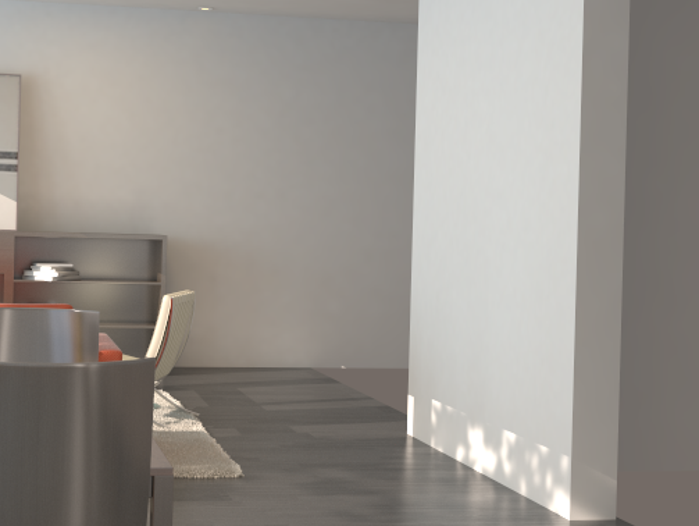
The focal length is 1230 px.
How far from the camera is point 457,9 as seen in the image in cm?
702

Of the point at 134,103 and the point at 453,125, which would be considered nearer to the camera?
the point at 453,125

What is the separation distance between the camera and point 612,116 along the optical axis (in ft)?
18.3

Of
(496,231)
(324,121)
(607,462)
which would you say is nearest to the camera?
(607,462)

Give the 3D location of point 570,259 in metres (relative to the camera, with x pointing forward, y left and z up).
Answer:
(5.61, -0.98, 0.02)

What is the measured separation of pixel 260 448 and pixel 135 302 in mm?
3877

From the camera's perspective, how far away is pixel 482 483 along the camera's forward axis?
248 inches

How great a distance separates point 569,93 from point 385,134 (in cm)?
569

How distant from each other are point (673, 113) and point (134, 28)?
5.40 m

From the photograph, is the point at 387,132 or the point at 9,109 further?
the point at 387,132

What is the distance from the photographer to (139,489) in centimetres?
261

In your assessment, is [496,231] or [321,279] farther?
[321,279]

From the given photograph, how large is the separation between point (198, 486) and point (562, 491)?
1.69m

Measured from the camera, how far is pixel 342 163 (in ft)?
36.7

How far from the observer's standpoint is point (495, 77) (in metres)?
6.48

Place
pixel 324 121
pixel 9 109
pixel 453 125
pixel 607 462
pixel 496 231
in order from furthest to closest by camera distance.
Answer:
1. pixel 324 121
2. pixel 9 109
3. pixel 453 125
4. pixel 496 231
5. pixel 607 462

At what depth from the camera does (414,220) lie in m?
7.67

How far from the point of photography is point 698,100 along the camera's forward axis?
685 centimetres

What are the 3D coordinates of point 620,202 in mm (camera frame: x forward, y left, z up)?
(5598, -1195, 270)

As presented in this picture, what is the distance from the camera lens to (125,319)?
1054 centimetres

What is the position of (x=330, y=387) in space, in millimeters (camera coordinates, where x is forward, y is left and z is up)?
(9825, 159, -984)

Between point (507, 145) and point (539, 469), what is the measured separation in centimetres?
161

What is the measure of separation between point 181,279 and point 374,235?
181 centimetres
